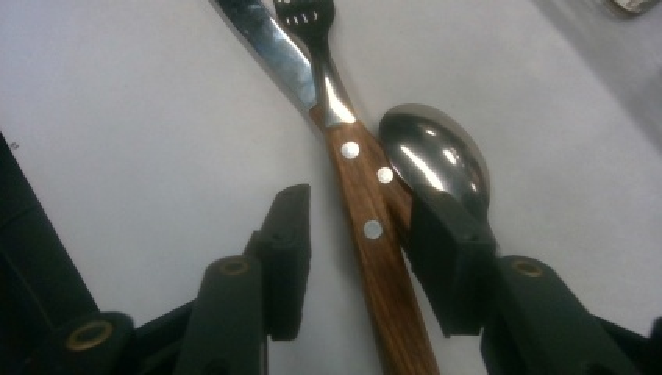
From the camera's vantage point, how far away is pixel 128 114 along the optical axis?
135 mm

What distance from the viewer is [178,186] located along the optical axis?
0.13 meters

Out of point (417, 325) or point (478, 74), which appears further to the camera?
point (478, 74)

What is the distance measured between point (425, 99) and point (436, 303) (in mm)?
87

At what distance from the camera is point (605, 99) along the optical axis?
138mm

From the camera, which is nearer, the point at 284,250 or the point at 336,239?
the point at 284,250

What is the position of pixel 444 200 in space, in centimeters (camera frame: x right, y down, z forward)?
(2.9, 0.3, 8.6)

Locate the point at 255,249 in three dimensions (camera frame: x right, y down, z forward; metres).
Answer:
(-0.016, 0.013, 0.074)

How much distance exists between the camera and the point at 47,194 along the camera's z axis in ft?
0.42

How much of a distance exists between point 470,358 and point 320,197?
0.263 ft

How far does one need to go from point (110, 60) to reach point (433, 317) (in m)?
0.16

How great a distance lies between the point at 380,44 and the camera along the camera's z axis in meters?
0.14

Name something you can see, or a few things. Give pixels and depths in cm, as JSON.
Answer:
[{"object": "wooden-handled fork", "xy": [367, 227], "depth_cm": 10.7}]

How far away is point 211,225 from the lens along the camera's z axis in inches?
5.05

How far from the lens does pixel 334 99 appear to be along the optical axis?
0.413ft

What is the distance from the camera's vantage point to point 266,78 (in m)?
0.14

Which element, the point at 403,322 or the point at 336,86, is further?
the point at 336,86

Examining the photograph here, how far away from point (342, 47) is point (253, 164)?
0.201ft
